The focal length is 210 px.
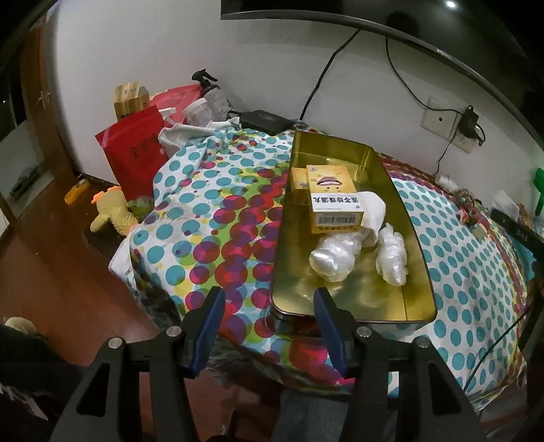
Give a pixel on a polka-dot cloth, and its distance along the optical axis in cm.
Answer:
[211, 211], 26.7 cm

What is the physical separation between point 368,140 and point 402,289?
40.9cm

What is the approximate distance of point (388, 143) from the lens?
1.416 ft

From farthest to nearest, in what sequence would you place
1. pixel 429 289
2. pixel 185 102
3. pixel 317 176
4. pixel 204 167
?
pixel 185 102
pixel 204 167
pixel 317 176
pixel 429 289

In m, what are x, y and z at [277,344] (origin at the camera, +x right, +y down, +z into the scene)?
(0.008, 0.097, 0.165)

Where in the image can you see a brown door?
(37, 101)

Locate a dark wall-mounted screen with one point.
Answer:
(340, 13)

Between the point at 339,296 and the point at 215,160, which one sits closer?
the point at 339,296

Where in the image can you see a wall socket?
[440, 119]

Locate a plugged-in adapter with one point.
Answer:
(470, 121)

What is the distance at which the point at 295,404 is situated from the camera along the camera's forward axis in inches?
8.63

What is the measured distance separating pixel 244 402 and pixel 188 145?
77.5 centimetres

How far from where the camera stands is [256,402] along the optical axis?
534mm

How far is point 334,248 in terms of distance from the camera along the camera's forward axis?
0.189m

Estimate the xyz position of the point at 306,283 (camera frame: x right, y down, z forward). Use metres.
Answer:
(0.038, 0.049, 0.204)

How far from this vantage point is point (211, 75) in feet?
1.515

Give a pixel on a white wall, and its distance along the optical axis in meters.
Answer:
(272, 68), 0.407 meters

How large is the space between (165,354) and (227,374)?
1.362 feet

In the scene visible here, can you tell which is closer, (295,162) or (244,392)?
(295,162)

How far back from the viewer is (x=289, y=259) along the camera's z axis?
0.220 meters

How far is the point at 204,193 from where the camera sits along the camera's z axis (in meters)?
0.291

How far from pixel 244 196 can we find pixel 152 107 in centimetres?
31.0

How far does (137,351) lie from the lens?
63 mm
